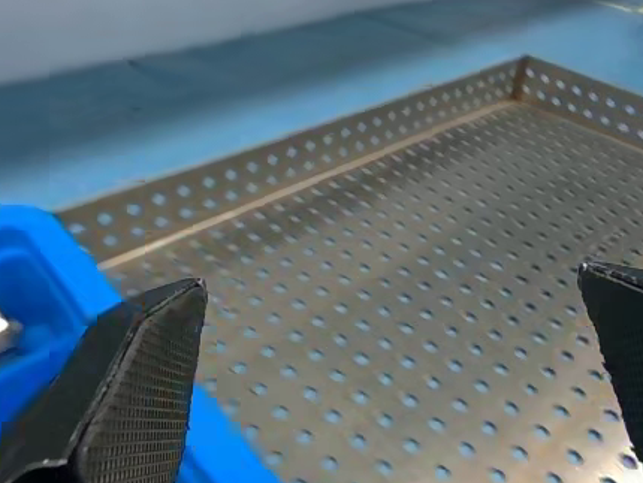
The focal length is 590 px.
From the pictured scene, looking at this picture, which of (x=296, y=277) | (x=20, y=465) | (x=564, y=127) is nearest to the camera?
(x=20, y=465)

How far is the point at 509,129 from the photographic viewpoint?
0.45 meters

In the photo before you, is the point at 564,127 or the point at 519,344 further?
the point at 564,127

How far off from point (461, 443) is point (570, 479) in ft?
0.13

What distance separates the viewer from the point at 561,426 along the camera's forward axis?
236mm

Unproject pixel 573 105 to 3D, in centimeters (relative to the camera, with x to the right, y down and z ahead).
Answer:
(20.2, -10.9, 46.5)

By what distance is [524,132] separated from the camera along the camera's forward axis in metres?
0.45

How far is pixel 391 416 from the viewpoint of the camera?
9.32 inches

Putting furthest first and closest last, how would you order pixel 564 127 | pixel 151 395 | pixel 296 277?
pixel 564 127 > pixel 296 277 > pixel 151 395

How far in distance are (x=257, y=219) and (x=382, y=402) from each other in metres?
0.14

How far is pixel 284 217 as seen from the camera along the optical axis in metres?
0.35

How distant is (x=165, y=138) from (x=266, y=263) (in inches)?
6.96

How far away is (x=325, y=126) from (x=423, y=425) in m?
0.20

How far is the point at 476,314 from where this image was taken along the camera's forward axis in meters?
0.28

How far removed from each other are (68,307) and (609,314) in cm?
18.3

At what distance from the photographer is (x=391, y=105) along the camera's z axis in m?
0.40

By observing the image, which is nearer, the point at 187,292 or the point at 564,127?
the point at 187,292

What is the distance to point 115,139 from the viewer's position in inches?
16.94

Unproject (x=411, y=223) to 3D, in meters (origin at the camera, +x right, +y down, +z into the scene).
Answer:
(0.053, -0.010, 0.346)

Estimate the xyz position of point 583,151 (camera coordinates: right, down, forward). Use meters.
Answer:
(0.193, -0.066, 0.427)

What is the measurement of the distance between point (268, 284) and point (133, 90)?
28.1 centimetres

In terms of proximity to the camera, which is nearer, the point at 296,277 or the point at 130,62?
the point at 296,277

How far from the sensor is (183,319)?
0.09 metres
